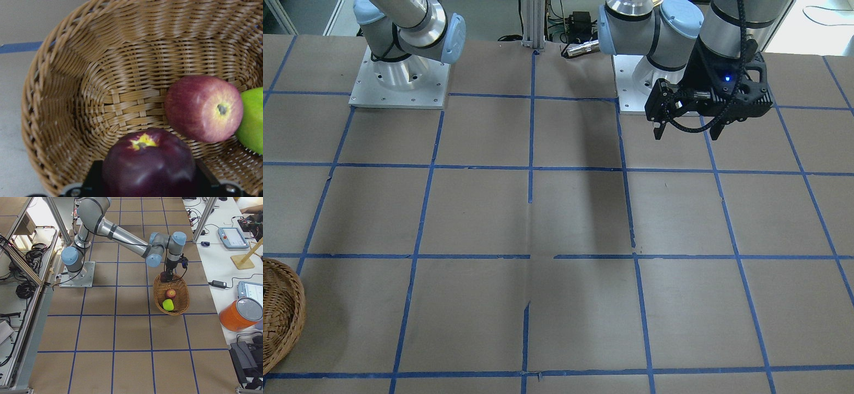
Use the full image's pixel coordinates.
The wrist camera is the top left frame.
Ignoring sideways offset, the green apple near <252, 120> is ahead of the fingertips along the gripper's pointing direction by 57 mm.
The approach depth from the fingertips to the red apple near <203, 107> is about 28 mm.
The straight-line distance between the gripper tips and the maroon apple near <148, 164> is 37 mm.
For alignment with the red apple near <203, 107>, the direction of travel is right.
